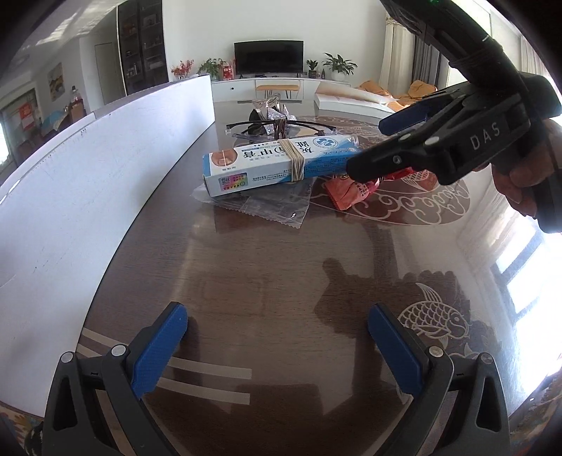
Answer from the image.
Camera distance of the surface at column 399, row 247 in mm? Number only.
150

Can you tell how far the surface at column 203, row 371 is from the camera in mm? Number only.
94

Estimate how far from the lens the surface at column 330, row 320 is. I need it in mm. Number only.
114

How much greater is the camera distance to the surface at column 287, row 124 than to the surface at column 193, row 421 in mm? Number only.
161

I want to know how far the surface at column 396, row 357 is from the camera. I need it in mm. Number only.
72

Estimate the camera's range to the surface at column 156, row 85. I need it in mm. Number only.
2153

